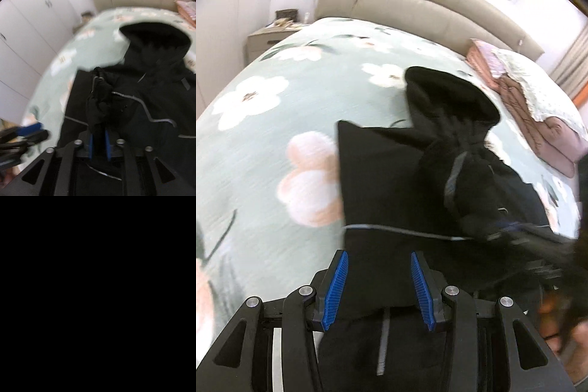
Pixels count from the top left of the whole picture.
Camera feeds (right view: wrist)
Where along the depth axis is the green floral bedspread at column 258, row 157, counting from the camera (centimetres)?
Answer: 22.8 centimetres.
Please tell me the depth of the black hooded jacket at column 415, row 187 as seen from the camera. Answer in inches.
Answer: 9.6 inches.
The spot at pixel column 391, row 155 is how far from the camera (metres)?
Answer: 0.259 metres.
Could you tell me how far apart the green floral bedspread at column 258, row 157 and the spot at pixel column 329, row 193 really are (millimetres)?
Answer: 133 millimetres.
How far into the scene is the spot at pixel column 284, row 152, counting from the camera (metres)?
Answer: 0.248 metres.
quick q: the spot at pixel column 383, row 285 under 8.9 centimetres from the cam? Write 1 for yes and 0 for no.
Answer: 0
